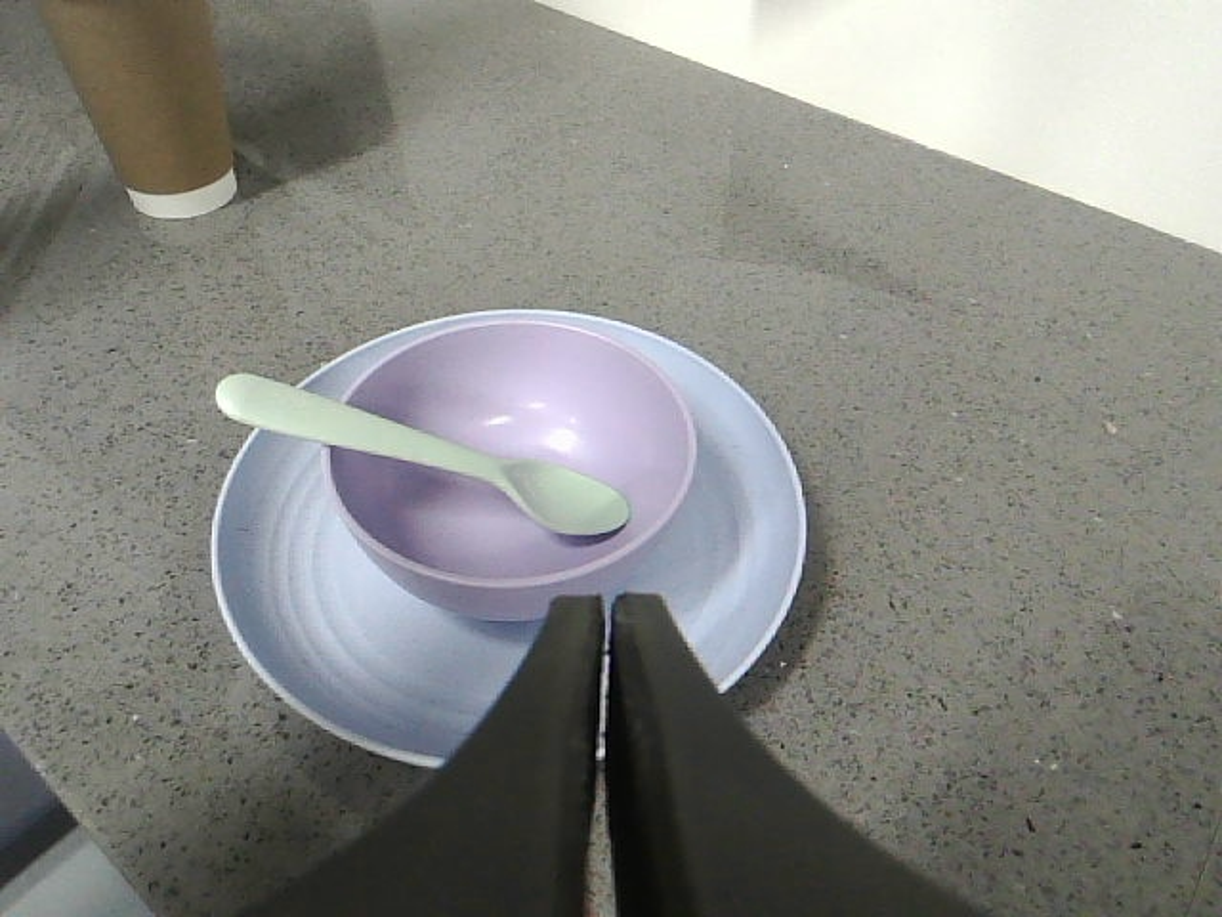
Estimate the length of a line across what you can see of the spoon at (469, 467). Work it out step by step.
Actual size ≈ 15.7 cm
Edge pixels: (223, 382), (625, 522)
Size in pixels = √((625 − 223)² + (522 − 382)²) = 426 px
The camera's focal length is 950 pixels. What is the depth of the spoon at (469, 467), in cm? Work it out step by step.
Distance from the camera = focal length × actual size / size in pixels = 950 × 15.7 / 426 = 35.0 cm
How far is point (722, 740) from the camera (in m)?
0.084
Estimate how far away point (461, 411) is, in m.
0.406
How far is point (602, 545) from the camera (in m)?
0.377
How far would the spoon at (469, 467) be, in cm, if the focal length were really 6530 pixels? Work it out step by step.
Distance from the camera = focal length × actual size / size in pixels = 6530 × 15.7 / 426 = 240.7 cm
